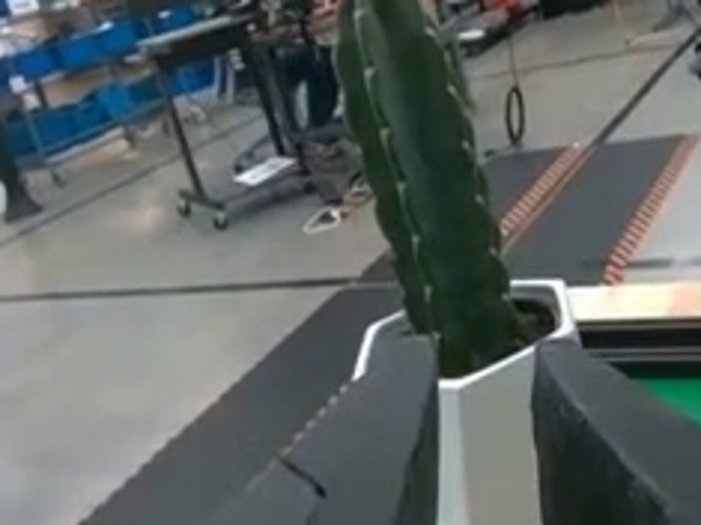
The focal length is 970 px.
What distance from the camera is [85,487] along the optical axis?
3.248 metres

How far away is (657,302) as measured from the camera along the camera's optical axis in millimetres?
1185

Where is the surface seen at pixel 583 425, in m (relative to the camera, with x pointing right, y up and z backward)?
(0.020, -0.014, -0.084)

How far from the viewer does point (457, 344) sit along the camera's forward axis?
688 mm

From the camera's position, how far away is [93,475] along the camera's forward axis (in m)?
3.321

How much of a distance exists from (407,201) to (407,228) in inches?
0.85

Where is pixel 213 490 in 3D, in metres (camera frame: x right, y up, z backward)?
(-0.416, -0.694, -3.019)

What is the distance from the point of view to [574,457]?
8.6cm

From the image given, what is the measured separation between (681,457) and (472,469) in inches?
24.33

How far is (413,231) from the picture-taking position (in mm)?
668

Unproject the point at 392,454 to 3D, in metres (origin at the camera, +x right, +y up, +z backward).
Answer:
(0.003, -0.015, -0.076)

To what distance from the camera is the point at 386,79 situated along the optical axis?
0.628 metres

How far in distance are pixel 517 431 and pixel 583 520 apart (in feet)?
1.974

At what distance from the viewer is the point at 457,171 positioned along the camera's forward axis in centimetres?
65.0

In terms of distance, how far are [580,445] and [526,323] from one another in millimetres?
643

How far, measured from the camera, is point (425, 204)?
654 mm
